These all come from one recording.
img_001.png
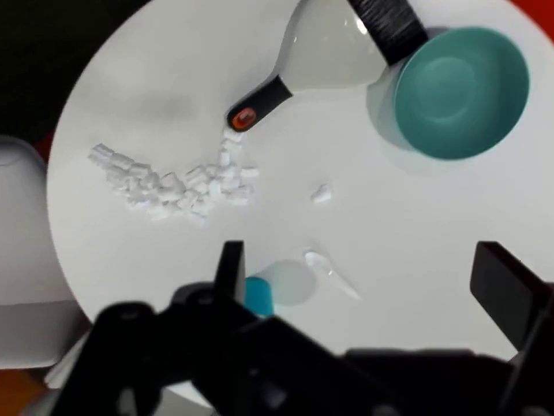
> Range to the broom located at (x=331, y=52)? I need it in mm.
566
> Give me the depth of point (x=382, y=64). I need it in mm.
578
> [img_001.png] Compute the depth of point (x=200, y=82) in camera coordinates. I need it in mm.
602
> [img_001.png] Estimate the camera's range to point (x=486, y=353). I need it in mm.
836
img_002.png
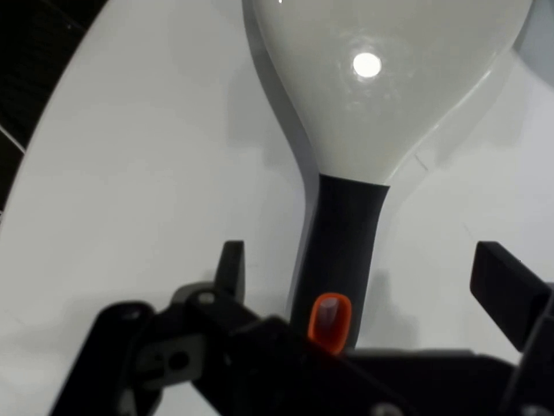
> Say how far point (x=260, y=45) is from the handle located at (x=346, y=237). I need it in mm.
116
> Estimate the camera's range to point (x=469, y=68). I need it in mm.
220
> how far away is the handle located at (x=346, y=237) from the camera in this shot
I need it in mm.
221
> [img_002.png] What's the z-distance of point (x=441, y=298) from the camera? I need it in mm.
252
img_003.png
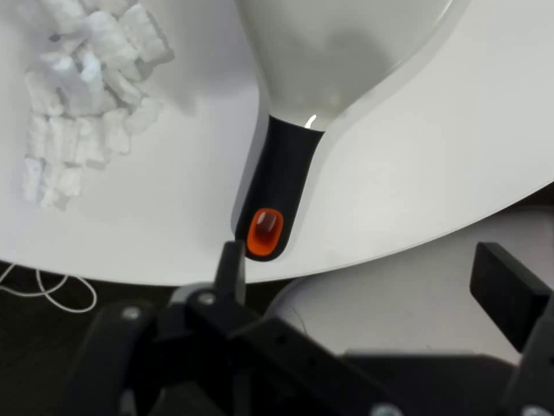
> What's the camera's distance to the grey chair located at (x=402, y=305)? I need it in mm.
681
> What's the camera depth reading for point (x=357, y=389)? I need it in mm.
74
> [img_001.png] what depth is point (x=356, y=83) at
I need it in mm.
585
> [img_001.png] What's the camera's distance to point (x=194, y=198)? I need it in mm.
682
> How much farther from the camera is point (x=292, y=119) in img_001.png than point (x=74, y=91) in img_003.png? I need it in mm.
362
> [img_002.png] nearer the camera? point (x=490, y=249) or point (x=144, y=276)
point (x=490, y=249)
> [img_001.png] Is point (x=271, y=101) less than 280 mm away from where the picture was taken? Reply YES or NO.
NO
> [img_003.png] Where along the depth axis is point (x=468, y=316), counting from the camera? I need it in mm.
686
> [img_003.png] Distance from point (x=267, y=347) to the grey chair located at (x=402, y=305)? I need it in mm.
640
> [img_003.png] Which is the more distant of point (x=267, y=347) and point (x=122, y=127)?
point (x=122, y=127)
